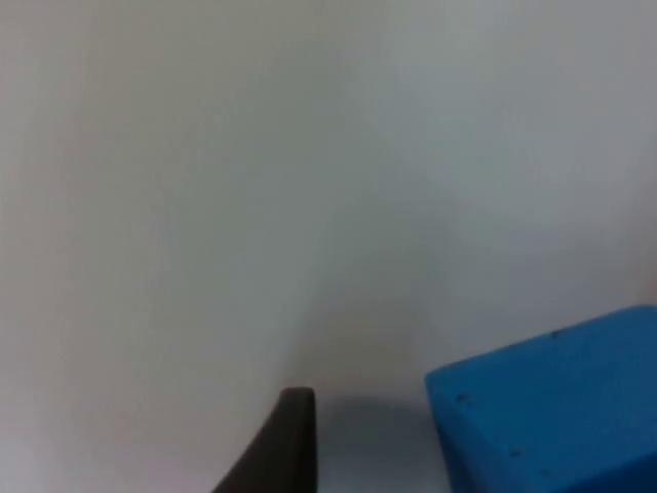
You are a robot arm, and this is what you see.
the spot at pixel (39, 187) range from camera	11.1 centimetres
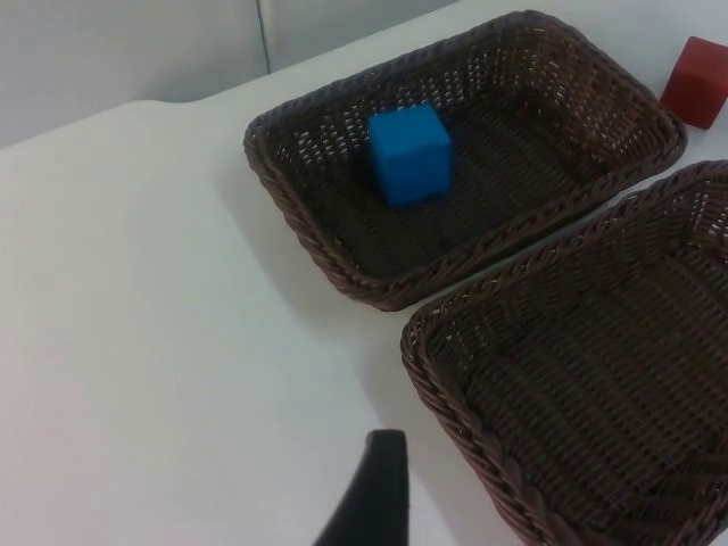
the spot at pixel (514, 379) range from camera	46.3 centimetres
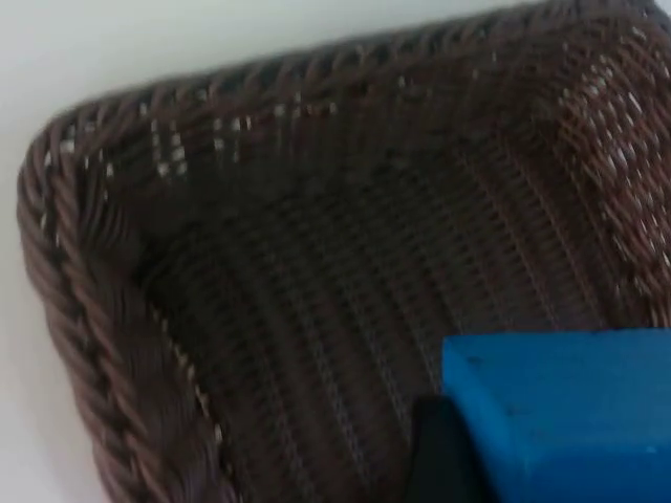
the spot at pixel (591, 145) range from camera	32.2 centimetres
